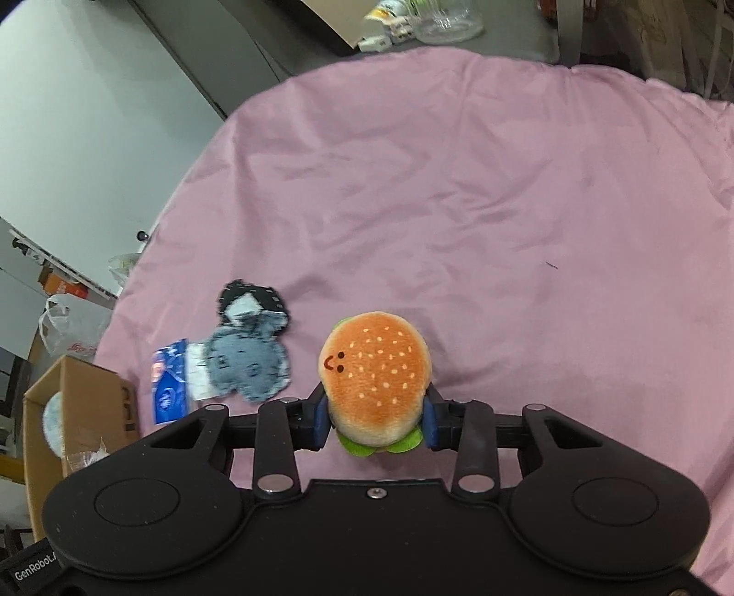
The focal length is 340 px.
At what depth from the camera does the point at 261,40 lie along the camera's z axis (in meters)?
0.439

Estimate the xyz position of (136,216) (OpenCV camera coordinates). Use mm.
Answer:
(-968, -347, 1101)

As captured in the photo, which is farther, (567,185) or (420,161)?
(420,161)

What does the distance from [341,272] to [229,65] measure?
128.7 cm

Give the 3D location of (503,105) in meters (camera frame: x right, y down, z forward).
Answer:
(0.114, -0.179, 0.259)

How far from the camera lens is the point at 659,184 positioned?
0.175m

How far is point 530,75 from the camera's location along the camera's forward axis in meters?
0.262

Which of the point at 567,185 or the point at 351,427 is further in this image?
the point at 567,185

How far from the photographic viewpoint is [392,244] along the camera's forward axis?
24.4 cm

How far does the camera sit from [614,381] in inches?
5.95

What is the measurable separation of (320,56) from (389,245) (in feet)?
1.674

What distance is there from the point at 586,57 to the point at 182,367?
892 mm

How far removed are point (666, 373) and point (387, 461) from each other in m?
0.171

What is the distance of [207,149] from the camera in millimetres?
431

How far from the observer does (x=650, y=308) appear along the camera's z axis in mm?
156

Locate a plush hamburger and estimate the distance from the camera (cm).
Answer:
(376, 372), 11.5 cm

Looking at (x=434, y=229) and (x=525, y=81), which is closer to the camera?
(x=434, y=229)

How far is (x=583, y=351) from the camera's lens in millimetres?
165
